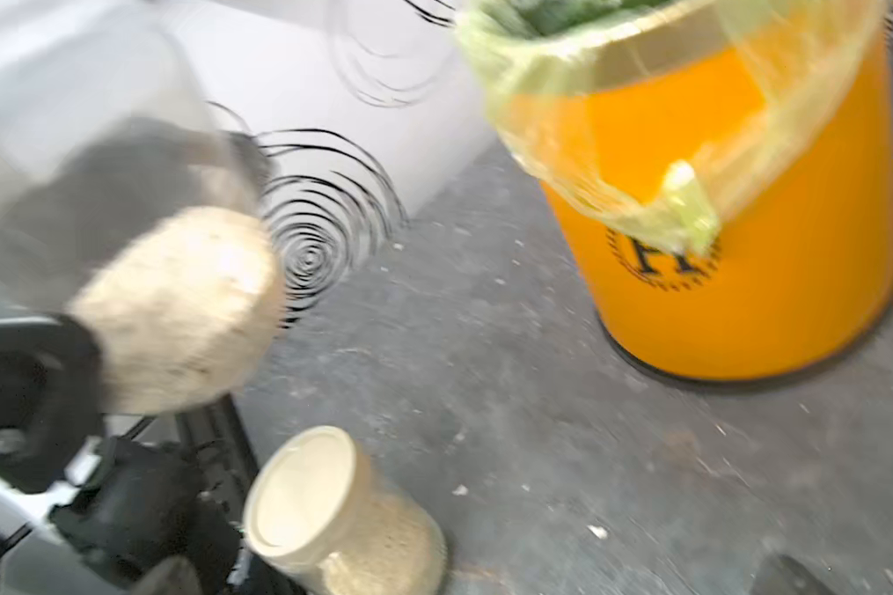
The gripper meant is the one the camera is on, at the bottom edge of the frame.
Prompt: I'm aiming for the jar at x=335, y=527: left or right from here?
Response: Easy: left.

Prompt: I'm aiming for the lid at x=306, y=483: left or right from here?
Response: Easy: left.

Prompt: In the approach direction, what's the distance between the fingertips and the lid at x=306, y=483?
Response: About 200 mm along the axis.

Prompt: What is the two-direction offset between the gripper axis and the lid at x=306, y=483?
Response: To center the lid at x=306, y=483 on the tool axis, the gripper moves 108 mm left and 194 mm down.

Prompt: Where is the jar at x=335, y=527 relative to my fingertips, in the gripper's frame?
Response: Go 84 mm left, 196 mm down and 172 mm forward.

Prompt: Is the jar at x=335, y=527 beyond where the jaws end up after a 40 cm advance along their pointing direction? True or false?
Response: false

